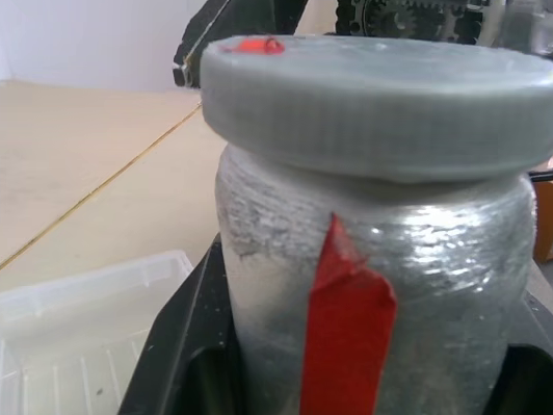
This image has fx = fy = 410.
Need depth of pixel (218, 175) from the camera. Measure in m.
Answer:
0.064 meters
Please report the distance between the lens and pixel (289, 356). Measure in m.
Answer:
0.058 meters
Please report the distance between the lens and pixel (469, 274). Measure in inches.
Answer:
2.2 inches
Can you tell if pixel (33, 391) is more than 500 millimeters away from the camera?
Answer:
No
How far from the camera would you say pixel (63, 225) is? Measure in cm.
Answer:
34.2 centimeters
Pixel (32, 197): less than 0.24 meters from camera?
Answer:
No
